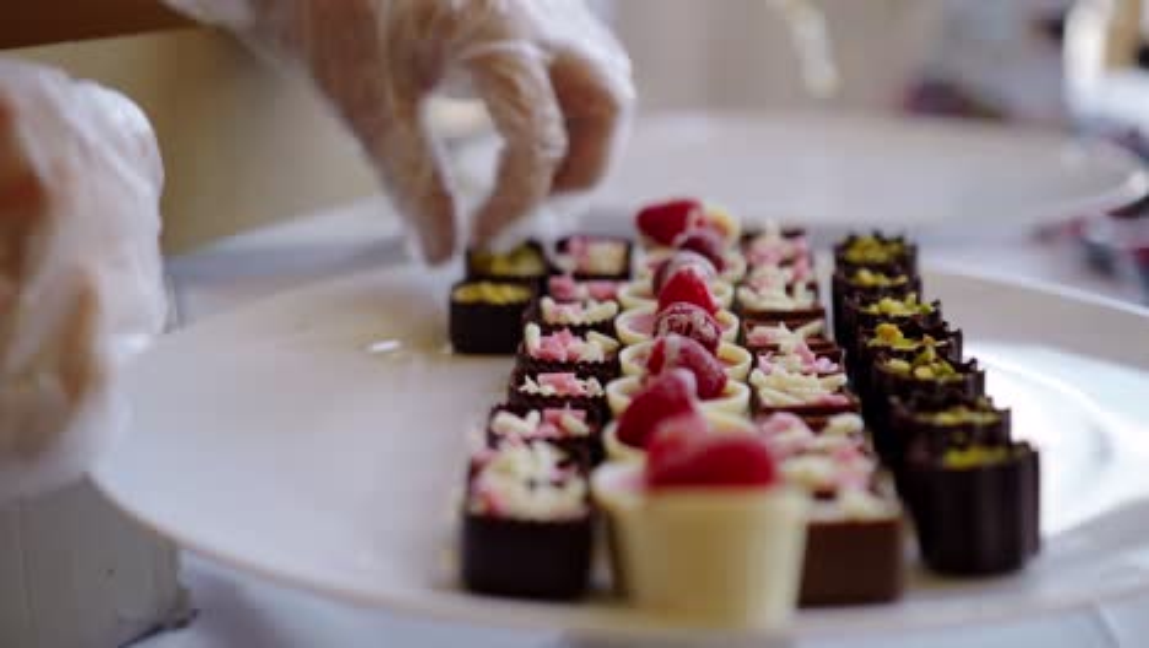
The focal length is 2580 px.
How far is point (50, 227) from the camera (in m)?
0.487
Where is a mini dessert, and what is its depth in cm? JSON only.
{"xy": [705, 531], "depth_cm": 45.8}
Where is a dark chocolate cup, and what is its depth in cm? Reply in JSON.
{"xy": [526, 555], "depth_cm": 48.2}
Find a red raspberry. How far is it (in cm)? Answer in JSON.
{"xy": [705, 460], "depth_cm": 45.9}
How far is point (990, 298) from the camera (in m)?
0.693
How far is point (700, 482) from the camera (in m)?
0.460
